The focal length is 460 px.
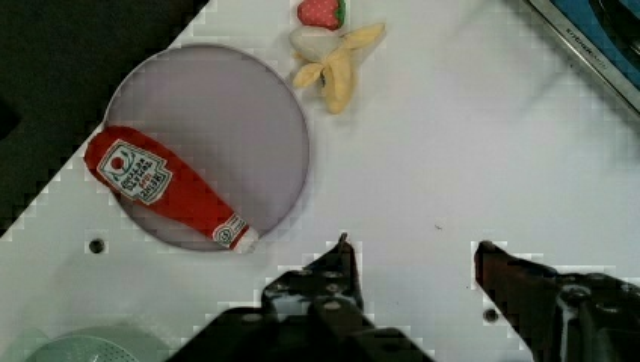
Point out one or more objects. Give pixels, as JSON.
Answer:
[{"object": "red ketchup bottle", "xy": [162, 187]}, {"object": "purple plate", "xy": [227, 113]}, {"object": "strawberry", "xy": [320, 12]}, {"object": "oven", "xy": [596, 38]}, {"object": "banana", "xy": [337, 68]}]

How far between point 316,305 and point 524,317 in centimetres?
6.8

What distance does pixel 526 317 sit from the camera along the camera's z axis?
136mm

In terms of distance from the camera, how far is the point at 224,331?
0.096 meters

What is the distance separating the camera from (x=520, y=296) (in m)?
0.140

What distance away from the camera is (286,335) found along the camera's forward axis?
0.346 feet

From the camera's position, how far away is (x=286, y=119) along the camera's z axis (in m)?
0.550

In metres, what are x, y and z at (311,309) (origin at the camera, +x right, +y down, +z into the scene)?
(-0.004, 0.030, 0.105)

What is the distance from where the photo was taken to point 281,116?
1.805 feet

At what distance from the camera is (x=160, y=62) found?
1.801 feet

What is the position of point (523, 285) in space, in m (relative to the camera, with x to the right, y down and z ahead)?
(0.057, 0.032, 0.139)

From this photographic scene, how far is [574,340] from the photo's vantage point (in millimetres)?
114

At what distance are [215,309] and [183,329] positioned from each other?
44mm

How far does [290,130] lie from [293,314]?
0.452 m
